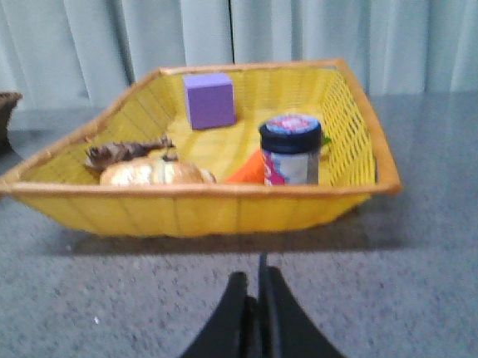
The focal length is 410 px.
Viewed from the camera, which direction does the jar move if it trades places with the purple foam cube at (x=209, y=100): left or right?
Left.
A robot ignoring depth compares the image sizes of the carrot and the purple foam cube at (x=209, y=100). Would it underestimate or overestimate the true size of the carrot relative to the purple foam cube at (x=209, y=100)?
Overestimate.
Sweeping the purple foam cube at (x=209, y=100) farther from the jar: fingers go on which side of the purple foam cube at (x=209, y=100), left or right, in the camera view?
Right.
Towing the purple foam cube at (x=209, y=100) and the carrot away from the lens together, is the carrot the trailing one?
Yes.
